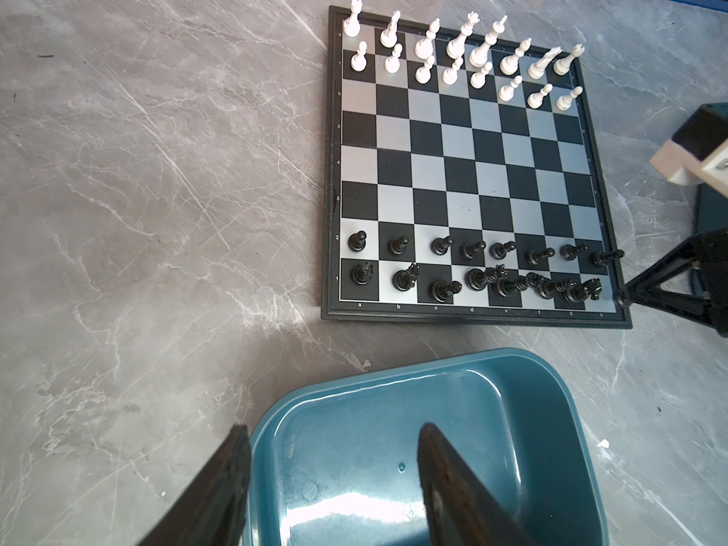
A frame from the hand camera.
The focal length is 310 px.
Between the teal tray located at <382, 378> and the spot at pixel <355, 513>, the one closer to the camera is the teal tray located at <382, 378>.
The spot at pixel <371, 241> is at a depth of 28 centimetres.
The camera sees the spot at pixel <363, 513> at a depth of 25 centimetres.
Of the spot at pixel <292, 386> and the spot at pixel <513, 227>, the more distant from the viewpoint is the spot at pixel <513, 227>.
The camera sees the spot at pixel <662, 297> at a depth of 28 centimetres.
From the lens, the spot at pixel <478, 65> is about 36 centimetres away.
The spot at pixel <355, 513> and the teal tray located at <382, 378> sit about 12 centimetres from each other.
